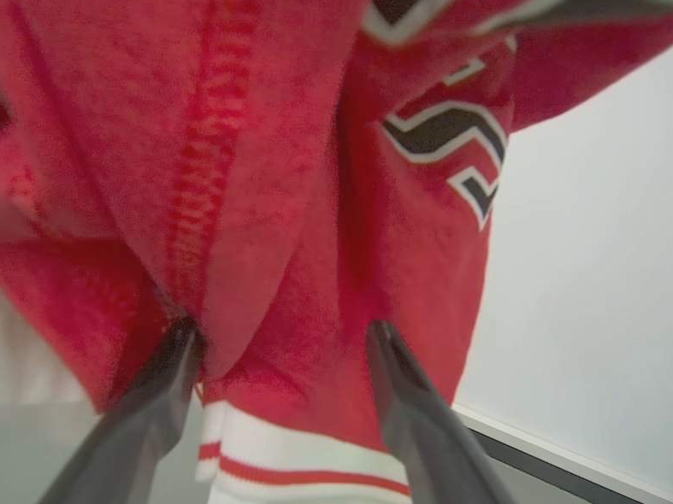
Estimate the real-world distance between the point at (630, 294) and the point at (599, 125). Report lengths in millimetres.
183 millimeters

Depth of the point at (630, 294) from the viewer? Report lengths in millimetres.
477 millimeters

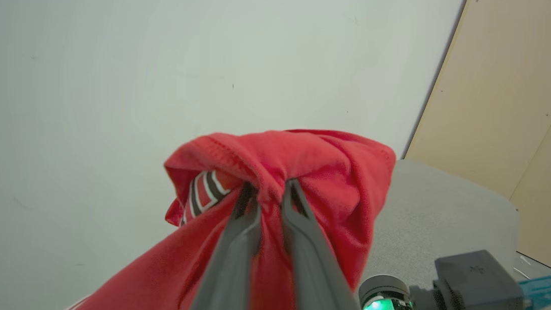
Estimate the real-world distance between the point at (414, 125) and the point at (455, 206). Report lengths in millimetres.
1005 millimeters

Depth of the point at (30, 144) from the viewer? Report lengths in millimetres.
366 millimeters

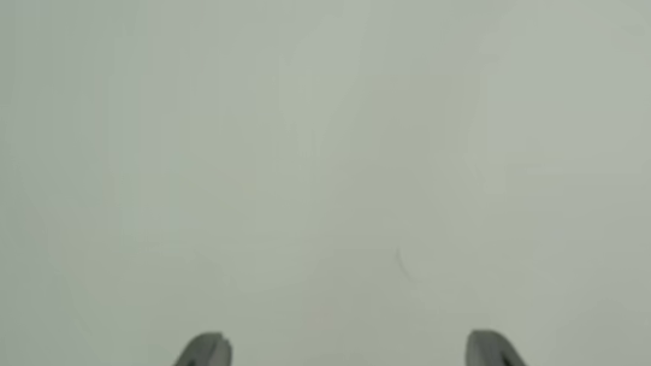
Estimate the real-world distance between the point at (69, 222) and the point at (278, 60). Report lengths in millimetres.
254 millimeters

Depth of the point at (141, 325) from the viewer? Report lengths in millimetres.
605 millimeters

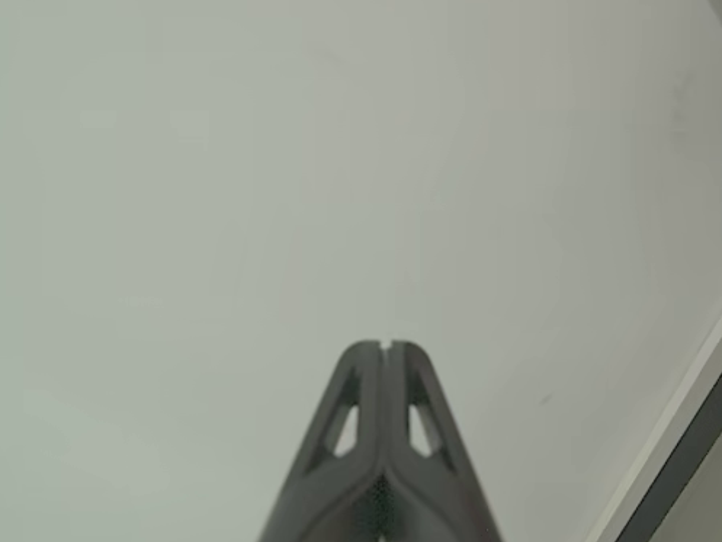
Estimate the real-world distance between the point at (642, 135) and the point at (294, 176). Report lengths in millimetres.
278 millimeters

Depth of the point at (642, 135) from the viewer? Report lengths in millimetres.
561 millimeters

